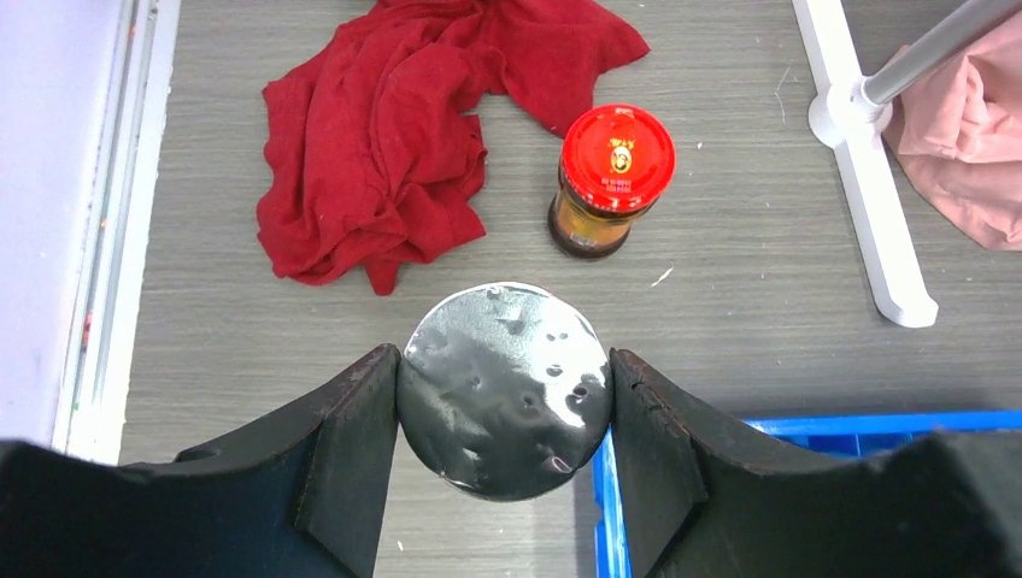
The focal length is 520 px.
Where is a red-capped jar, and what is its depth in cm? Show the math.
Position in the image: (615, 175)
Opposite edges: (560, 171), (661, 193)
Span in pixels = √((661 − 560)² + (193 − 171)²) = 103 px
Physical span ≈ 5.9 cm
Depth = focal length × physical span ÷ span in pixels = 520 × 5.9 ÷ 103 = 29.8 cm
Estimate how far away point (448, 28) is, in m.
0.425
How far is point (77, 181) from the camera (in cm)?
43.4
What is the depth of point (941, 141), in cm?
37.0
